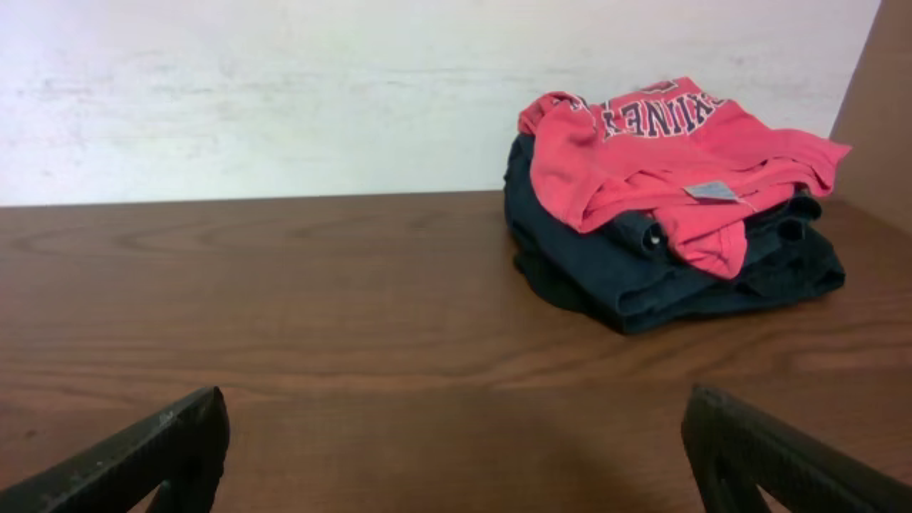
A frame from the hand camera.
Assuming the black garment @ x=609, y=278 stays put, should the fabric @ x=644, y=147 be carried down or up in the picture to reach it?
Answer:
Down.
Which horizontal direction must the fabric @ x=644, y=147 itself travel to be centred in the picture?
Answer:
Left.
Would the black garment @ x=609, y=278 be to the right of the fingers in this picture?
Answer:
Yes.
